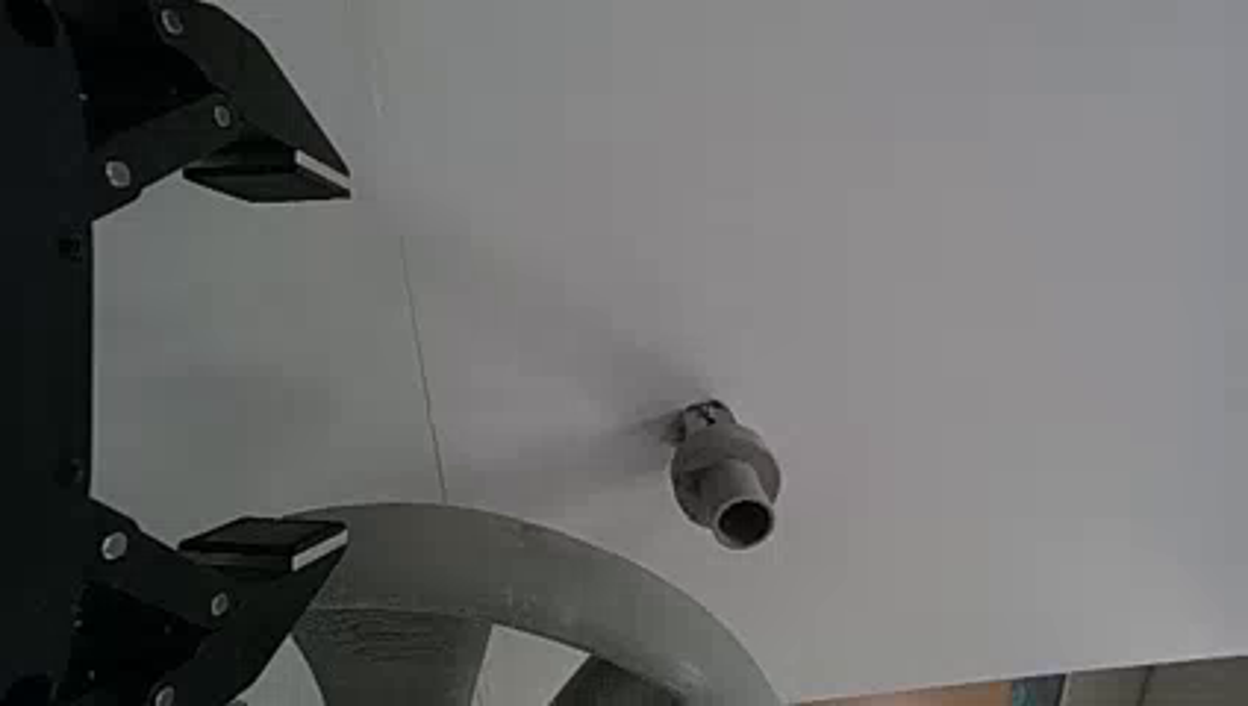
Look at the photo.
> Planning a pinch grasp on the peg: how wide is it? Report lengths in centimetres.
6.7
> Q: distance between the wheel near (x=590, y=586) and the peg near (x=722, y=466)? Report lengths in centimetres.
19.7
